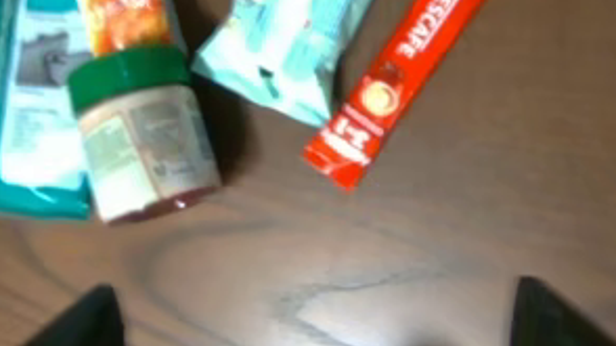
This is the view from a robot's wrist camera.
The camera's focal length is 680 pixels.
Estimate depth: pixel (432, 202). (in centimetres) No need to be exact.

About 36 cm

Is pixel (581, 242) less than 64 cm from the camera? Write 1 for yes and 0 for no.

1

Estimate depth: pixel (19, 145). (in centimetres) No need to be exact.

About 42 cm

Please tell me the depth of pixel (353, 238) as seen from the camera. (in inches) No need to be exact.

About 15 in

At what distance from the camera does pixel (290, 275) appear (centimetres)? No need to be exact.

About 39 cm

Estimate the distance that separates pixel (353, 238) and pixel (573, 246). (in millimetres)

About 111 mm

